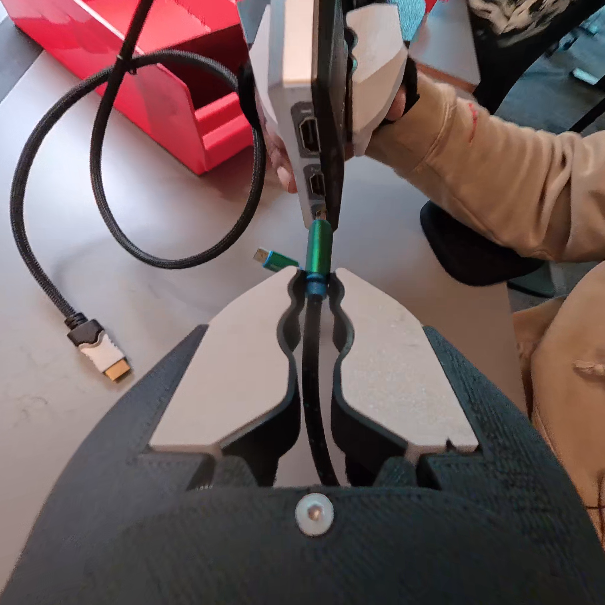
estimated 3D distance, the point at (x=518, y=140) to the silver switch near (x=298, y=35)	0.306 m
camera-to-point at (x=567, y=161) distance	0.311 m
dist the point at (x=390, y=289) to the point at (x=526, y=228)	0.161 m
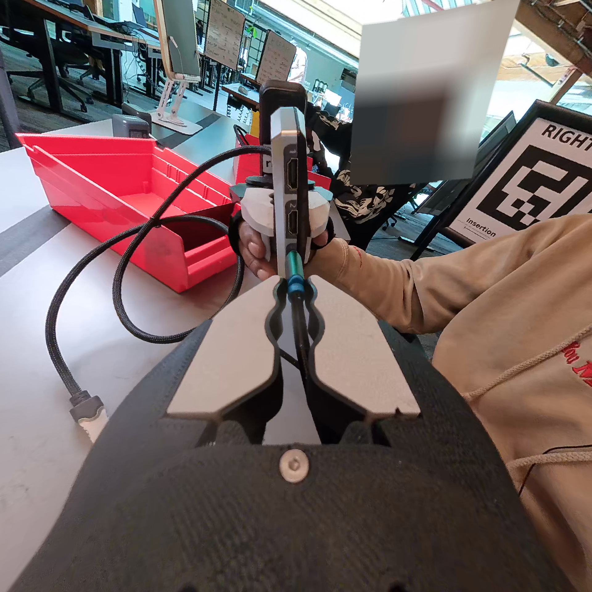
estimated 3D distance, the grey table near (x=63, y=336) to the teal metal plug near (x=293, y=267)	0.283 m
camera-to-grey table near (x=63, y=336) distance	0.266 m
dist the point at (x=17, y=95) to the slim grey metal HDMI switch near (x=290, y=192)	3.798 m
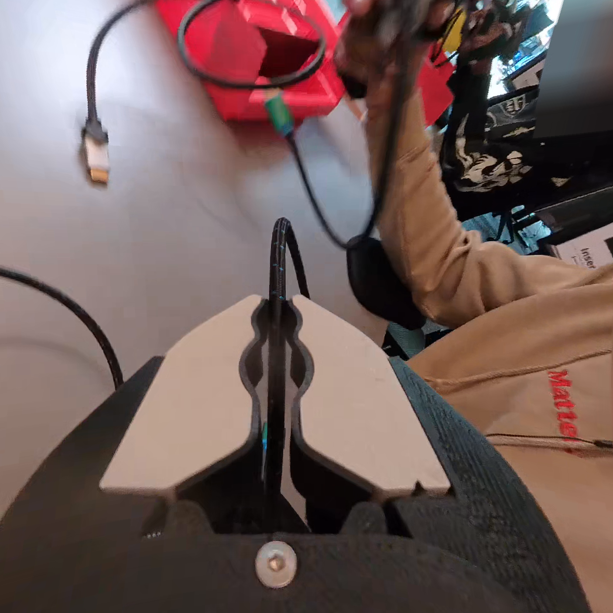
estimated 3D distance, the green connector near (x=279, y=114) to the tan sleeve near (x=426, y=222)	0.245 m
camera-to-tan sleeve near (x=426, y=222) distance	0.481 m
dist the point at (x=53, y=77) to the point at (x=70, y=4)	0.109 m
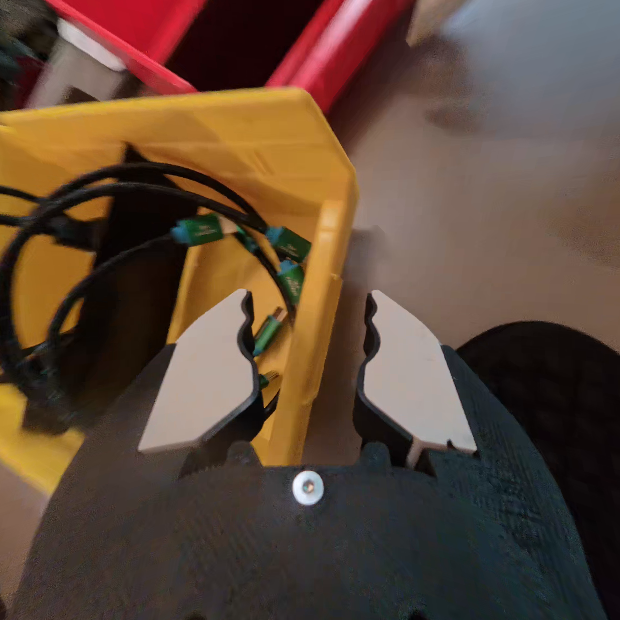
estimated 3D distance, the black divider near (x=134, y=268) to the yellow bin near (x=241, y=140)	0.121 m
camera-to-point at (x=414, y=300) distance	0.184 m
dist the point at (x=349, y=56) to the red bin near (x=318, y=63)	0.027 m
